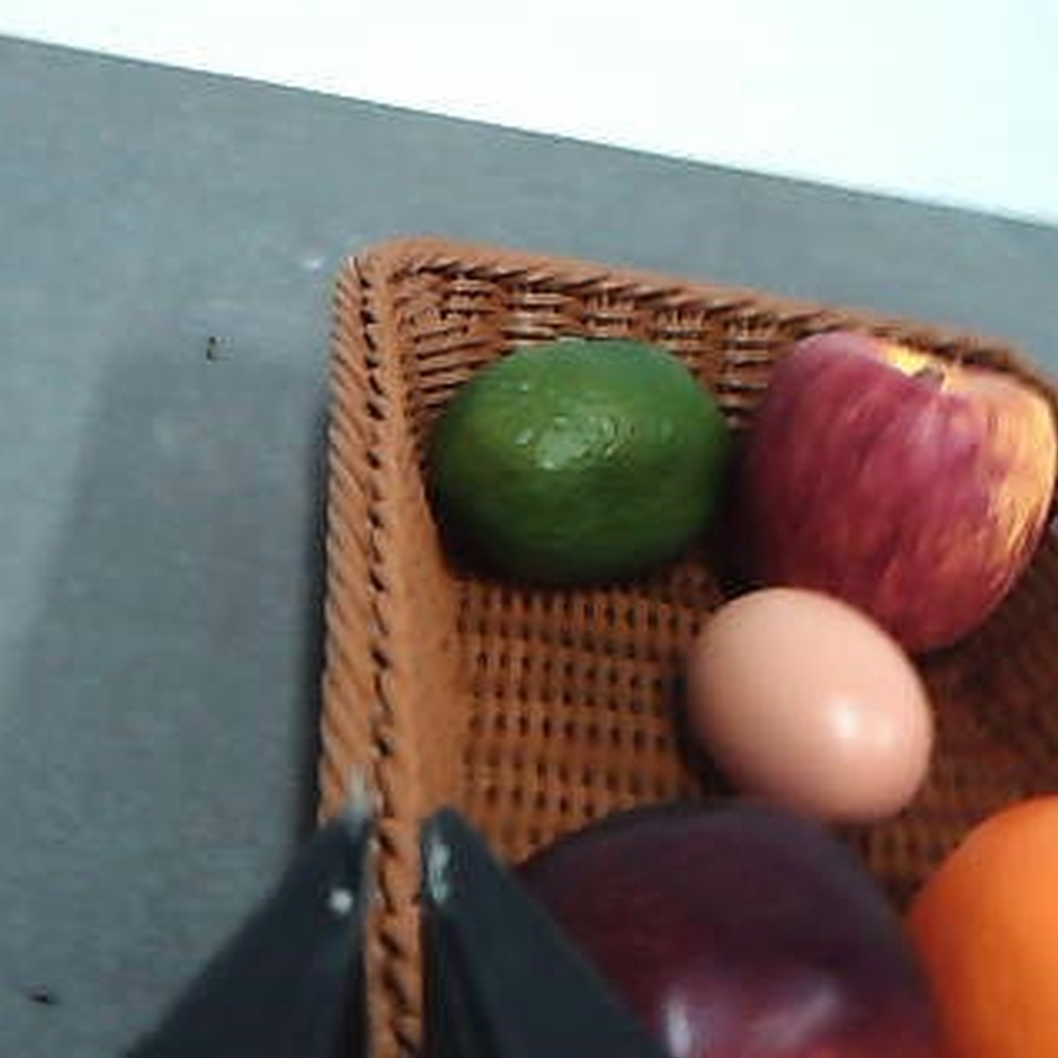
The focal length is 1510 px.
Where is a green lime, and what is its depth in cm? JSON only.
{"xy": [579, 455], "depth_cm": 34.0}
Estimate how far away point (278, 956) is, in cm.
10.0
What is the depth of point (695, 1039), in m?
0.192
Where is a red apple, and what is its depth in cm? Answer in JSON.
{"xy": [896, 482], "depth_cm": 33.6}
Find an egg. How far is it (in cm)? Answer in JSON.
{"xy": [809, 699], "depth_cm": 29.4}
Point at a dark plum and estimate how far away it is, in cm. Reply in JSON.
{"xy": [749, 976], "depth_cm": 19.7}
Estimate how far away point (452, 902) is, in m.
0.107
